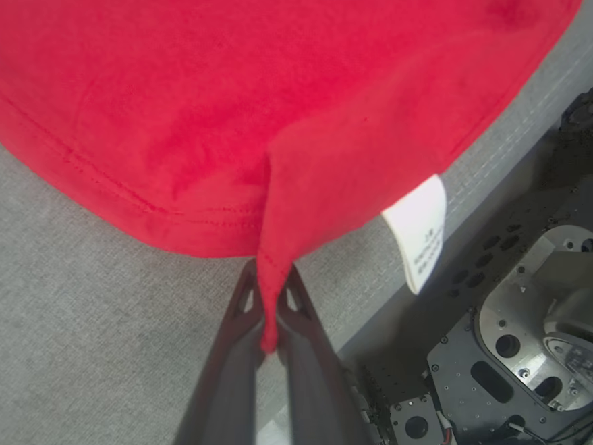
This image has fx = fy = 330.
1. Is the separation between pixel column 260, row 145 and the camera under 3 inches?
no
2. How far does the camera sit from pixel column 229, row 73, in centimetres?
approx. 14.3 centimetres
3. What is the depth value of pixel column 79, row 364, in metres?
approx. 0.138 metres
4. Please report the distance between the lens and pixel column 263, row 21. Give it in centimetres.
approx. 14.6 centimetres
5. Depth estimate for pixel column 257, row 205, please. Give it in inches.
approx. 5.2 inches
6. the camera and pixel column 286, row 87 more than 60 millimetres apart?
yes
